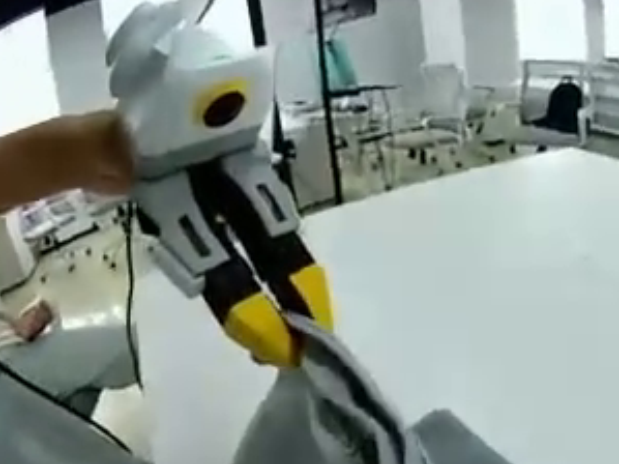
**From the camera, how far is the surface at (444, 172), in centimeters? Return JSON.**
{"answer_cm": 359.0}

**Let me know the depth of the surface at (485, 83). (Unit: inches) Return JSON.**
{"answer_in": 163.6}

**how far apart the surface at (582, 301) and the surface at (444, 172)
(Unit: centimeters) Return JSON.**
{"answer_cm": 329.3}

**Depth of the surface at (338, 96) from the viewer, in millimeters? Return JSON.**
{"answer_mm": 2117}

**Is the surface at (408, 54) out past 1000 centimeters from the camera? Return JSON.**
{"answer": false}

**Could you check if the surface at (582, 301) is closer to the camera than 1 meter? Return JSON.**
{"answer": true}

